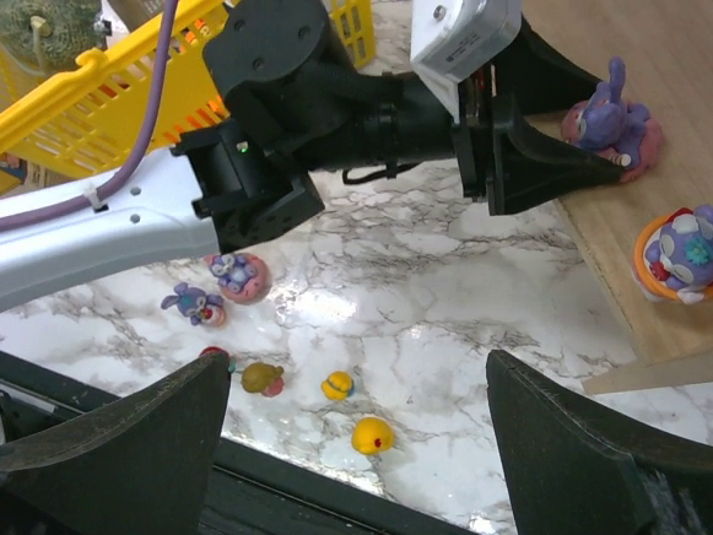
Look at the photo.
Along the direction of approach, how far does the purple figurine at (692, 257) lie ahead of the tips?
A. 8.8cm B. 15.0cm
A
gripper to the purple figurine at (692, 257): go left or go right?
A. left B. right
B
